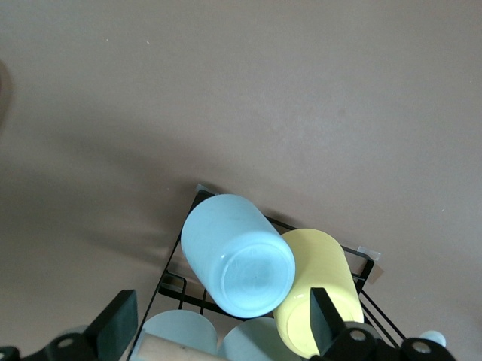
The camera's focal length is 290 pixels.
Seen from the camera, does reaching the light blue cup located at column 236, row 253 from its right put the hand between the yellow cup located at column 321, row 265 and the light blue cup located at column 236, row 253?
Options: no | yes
yes

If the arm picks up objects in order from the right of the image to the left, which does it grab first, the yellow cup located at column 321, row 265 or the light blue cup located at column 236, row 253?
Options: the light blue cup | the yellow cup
the yellow cup

